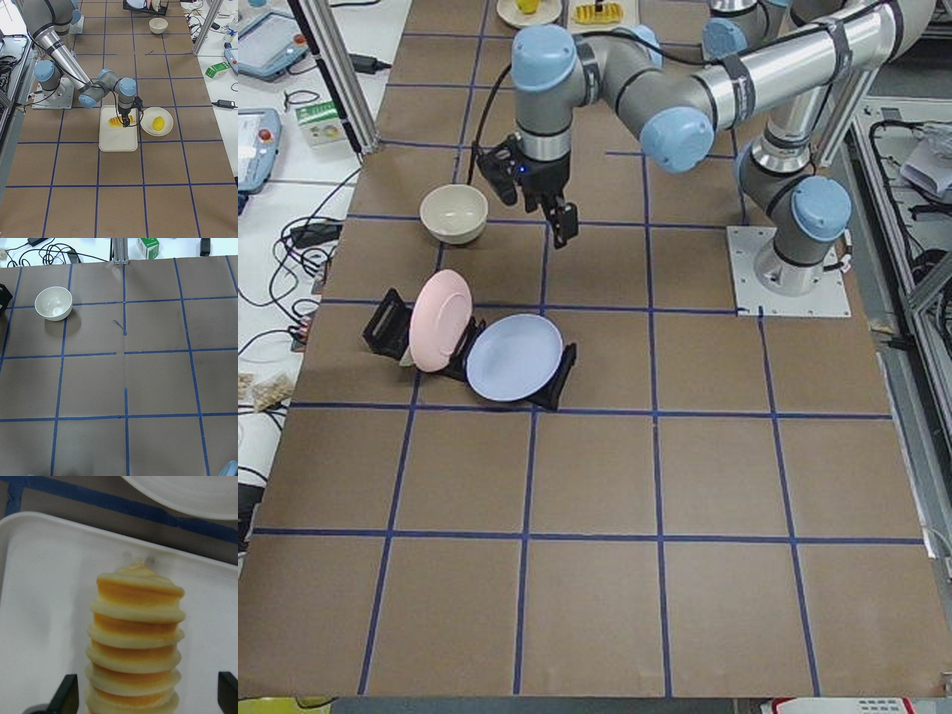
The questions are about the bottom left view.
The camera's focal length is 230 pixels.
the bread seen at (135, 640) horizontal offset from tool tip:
Left by 0.8 cm.
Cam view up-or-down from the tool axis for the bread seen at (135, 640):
Up.
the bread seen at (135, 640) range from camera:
13.4 cm.
